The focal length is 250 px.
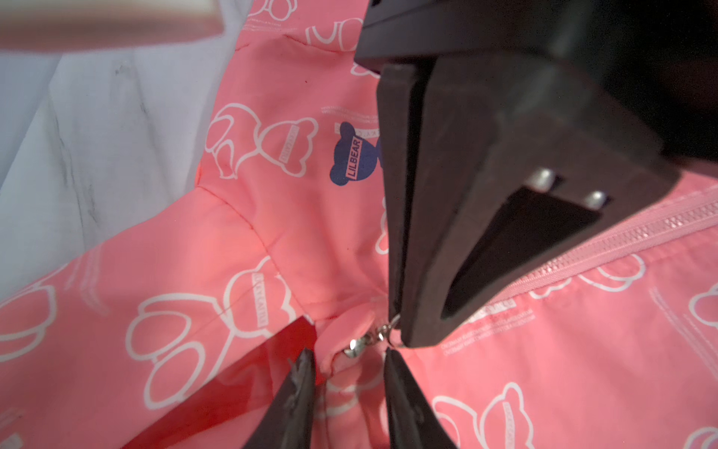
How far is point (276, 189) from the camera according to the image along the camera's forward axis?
0.485ft

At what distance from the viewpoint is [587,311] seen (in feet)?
0.398

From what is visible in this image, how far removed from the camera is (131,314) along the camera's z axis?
11.9 centimetres

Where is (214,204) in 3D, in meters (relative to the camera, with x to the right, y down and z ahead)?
(-0.081, -0.009, 0.143)

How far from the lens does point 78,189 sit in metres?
0.170

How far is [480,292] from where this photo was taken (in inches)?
3.19

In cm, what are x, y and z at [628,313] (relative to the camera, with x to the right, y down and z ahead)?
(13.0, 4.1, 11.9)

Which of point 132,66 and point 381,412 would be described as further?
point 132,66

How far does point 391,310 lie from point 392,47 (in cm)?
7.8

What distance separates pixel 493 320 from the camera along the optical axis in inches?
4.79

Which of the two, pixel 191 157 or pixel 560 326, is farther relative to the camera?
pixel 191 157

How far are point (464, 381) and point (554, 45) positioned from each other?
124 millimetres

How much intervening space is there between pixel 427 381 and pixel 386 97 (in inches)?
4.45

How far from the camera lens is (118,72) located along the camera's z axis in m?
0.192

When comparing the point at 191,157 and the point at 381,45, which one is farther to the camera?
the point at 191,157

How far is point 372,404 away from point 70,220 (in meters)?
0.216

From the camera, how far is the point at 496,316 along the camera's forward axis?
12.2 centimetres
